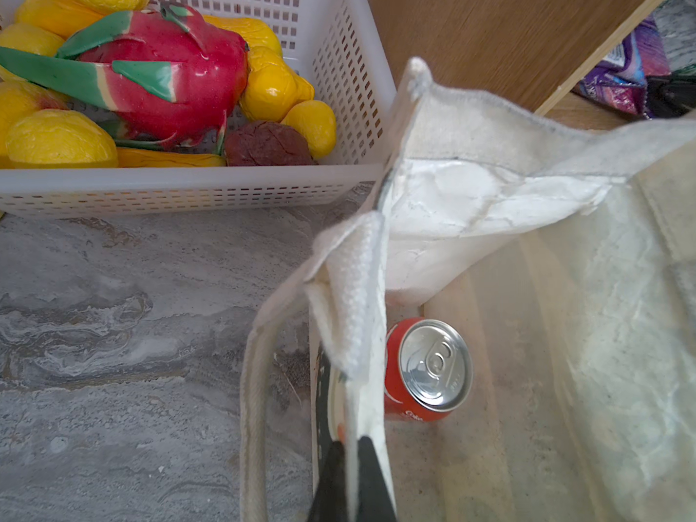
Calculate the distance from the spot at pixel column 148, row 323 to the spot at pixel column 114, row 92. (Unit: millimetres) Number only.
170
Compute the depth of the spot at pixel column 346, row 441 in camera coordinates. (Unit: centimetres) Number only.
7.6
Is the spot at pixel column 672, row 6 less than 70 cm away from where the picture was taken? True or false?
True
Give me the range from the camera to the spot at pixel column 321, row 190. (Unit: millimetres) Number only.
304
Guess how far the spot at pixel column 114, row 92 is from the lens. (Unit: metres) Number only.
0.253
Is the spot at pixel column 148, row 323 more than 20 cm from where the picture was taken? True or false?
True
